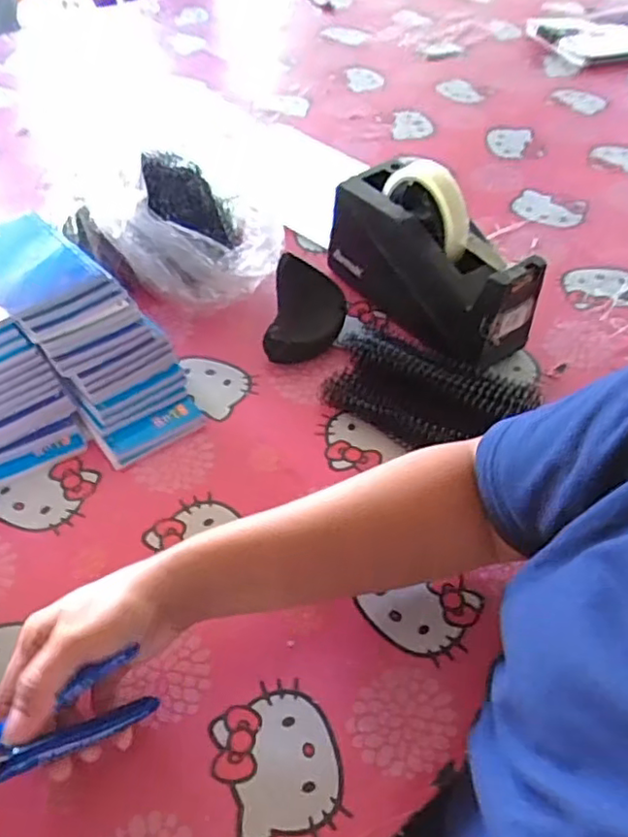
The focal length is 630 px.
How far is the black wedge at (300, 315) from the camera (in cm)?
56.9
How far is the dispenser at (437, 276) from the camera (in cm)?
55.9
